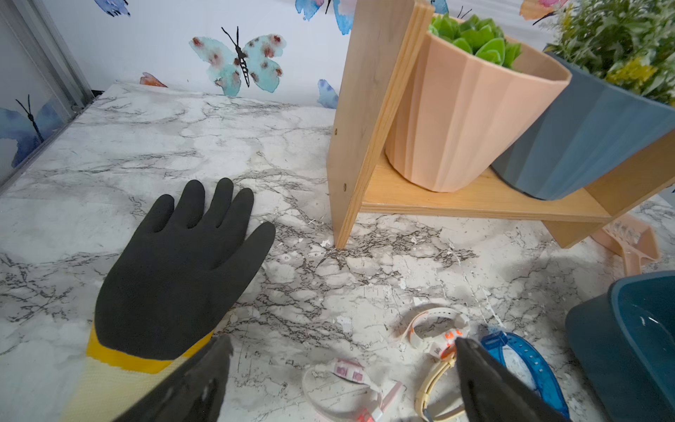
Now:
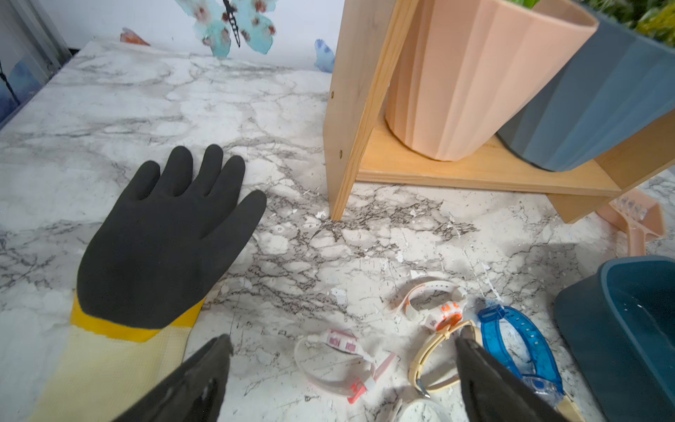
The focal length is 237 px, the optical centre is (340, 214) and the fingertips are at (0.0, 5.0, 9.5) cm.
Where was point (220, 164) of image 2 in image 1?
[230, 196]
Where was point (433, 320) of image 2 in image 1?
[437, 348]
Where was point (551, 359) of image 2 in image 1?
[557, 387]
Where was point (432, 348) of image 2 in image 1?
[438, 376]
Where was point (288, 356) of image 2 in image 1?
[296, 386]
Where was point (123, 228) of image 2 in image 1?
[139, 260]
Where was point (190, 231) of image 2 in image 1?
[202, 262]
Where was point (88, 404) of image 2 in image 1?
out of view
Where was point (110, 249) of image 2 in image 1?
[126, 280]
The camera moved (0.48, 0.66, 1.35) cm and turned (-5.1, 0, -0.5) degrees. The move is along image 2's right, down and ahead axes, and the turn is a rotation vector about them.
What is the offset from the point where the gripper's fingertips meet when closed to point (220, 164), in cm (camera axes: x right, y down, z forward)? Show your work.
Match in image 1: (230, 196)
Lens distortion: small, but non-square pixels can throw off triangulation
Estimated depth ≈ 26.7 cm
Right of the camera ≈ -13.6 cm
Down from the camera ≈ -5.4 cm
From the fingertips = (right, down, depth) - fingertips = (-13.6, -5.4, 26.7) - (0.0, 5.0, 9.5) = (-13.6, -10.4, 17.2) cm
Between the fingers? no
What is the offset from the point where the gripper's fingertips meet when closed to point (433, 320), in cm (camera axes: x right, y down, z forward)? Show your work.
Match in image 1: (437, 348)
Lens distortion: small
Corrected for the turn = (437, 348) rotated by (5.1, 0, 0.5) degrees = (432, 322)
Disparity in y = 322 - 320 = 2 px, too small to triangulate
Estimated depth ≈ 21.4 cm
Right of the camera ≈ 8.4 cm
Down from the camera ≈ 8.9 cm
From the fingertips = (right, down, depth) - fingertips = (8.4, 8.9, 21.4) - (0.0, 5.0, 9.5) = (8.4, 3.9, 11.9) cm
Between the fingers? no
